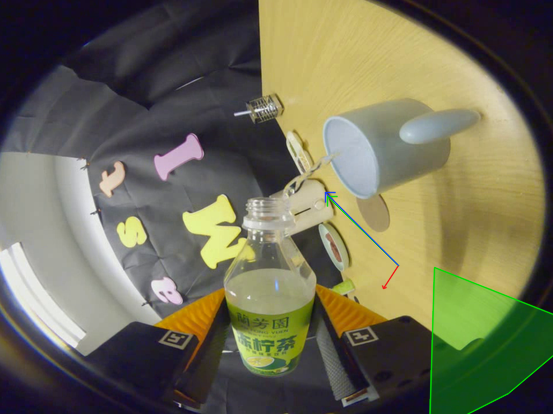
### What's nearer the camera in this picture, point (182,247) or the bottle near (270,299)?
the bottle near (270,299)

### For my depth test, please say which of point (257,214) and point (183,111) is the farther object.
point (183,111)

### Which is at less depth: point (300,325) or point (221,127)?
point (300,325)

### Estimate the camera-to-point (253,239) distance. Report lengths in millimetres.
about 111 millimetres

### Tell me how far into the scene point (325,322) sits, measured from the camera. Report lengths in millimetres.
about 80 millimetres

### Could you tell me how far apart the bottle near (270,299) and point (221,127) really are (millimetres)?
about 880 millimetres

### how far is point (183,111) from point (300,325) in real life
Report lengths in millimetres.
about 1053 millimetres

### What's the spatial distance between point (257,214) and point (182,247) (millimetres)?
about 959 millimetres

